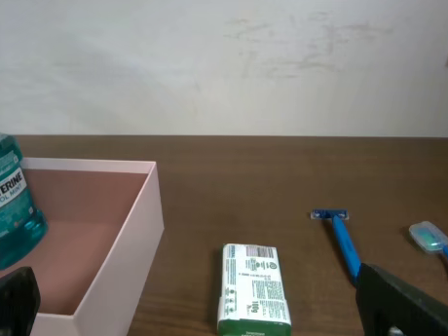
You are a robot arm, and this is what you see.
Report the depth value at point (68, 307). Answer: The camera depth at point (68, 307) is 0.278 metres.
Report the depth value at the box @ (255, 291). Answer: The camera depth at the box @ (255, 291) is 0.268 metres.
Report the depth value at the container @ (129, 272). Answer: The camera depth at the container @ (129, 272) is 0.260 metres.
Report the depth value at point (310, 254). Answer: The camera depth at point (310, 254) is 0.348 metres.
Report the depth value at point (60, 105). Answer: The camera depth at point (60, 105) is 0.610 metres.
